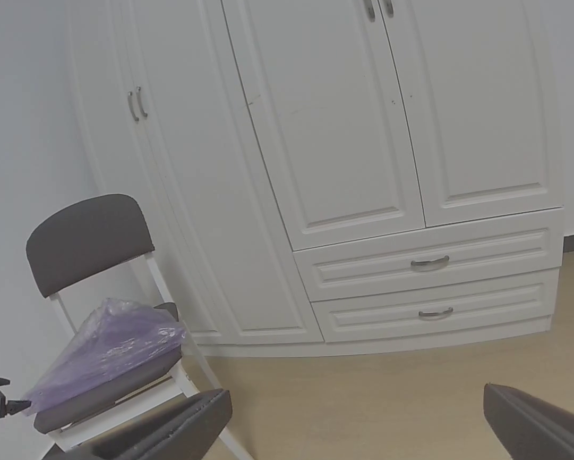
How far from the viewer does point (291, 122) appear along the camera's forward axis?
71.7cm

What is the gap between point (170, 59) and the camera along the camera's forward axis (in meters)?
0.79

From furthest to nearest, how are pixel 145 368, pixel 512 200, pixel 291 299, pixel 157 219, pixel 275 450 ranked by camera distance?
pixel 157 219 → pixel 291 299 → pixel 275 450 → pixel 512 200 → pixel 145 368

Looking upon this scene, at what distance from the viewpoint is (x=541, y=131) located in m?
0.47

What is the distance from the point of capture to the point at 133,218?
78.8 cm

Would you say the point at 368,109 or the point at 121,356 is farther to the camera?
the point at 368,109

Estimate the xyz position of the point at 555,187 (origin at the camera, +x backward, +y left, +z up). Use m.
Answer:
(-0.491, -0.673, 0.128)

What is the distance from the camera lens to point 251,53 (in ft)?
2.27

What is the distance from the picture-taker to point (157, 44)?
785mm

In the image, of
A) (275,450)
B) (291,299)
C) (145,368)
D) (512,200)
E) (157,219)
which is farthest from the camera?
(157,219)

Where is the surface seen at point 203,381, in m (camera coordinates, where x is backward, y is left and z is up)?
(-1.075, 0.377, -0.621)

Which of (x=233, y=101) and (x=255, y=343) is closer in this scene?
(x=233, y=101)

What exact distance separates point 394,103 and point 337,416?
871mm

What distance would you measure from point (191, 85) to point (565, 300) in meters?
1.50

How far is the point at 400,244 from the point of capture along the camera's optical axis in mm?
706

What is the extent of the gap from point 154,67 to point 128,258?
1.949 ft

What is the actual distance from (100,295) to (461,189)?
151.1cm

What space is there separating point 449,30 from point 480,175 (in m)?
0.36

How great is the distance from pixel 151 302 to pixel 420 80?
132.7 centimetres

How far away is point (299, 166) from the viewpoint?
749 millimetres

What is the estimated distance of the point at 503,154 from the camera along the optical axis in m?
0.53

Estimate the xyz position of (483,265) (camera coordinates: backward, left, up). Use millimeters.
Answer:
(-626, -537, -90)
